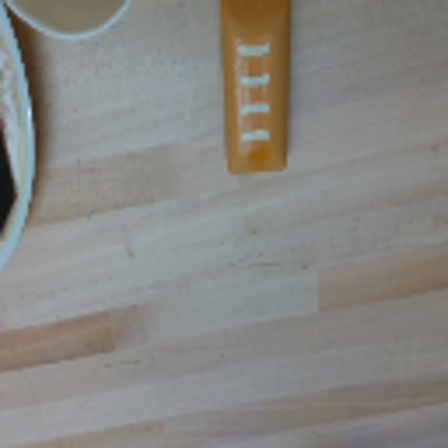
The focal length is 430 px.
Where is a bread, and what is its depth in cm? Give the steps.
Location: (250, 89)
Endpoints: (225, 87), (288, 87)
Span in the image = 288 - 225 = 63 px
Real span: about 4.5 cm
Distance = focal length * real span / span in the image = 430 * 4.5 / 63 = 30.7 cm
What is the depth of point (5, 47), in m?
0.306
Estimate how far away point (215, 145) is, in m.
0.343
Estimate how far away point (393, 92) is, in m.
0.328
